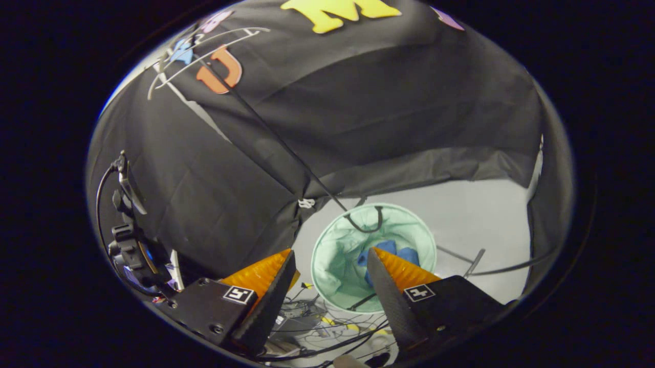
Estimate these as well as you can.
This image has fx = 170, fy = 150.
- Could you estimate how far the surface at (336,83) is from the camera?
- Approx. 471mm
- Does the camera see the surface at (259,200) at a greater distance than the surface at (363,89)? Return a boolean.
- True
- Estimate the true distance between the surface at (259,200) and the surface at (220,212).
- Approx. 319mm
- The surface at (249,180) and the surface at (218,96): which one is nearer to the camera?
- The surface at (218,96)
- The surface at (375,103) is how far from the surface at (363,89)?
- Approx. 81mm
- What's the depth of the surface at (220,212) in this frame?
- Approx. 965mm
